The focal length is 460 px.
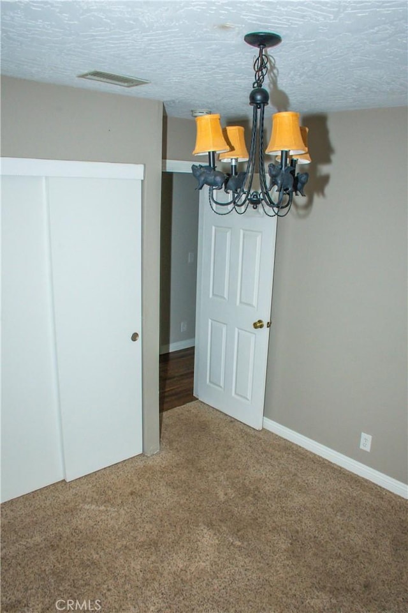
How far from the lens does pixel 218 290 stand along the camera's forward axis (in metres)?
3.96

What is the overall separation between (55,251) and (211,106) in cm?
135

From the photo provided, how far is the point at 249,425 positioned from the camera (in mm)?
3879

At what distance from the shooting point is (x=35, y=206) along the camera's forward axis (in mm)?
2662

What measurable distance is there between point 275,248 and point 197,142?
5.56 ft

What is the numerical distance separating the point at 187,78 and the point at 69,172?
2.91 feet

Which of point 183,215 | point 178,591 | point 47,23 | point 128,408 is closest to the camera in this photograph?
point 47,23

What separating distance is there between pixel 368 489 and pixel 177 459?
133 cm

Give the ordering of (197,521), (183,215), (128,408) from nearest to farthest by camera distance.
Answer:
(197,521), (128,408), (183,215)

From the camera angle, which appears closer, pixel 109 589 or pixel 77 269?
pixel 109 589

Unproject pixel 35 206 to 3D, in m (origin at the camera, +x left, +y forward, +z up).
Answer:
(0.97, 2.66, 0.57)

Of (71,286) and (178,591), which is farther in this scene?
(71,286)

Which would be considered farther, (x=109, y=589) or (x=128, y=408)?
(x=128, y=408)

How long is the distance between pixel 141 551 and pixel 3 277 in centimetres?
170

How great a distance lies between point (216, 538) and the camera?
2629 millimetres

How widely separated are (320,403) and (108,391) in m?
1.54

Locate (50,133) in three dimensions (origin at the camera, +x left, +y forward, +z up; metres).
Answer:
(0.85, 2.55, 0.96)

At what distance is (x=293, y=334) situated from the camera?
11.6ft

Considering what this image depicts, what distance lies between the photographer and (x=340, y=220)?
10.2 ft

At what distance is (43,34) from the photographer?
5.43 feet

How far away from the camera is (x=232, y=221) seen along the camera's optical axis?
3711 mm

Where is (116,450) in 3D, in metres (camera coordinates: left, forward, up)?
(0.62, 3.29, -1.02)

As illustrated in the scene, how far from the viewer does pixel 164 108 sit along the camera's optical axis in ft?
10.1
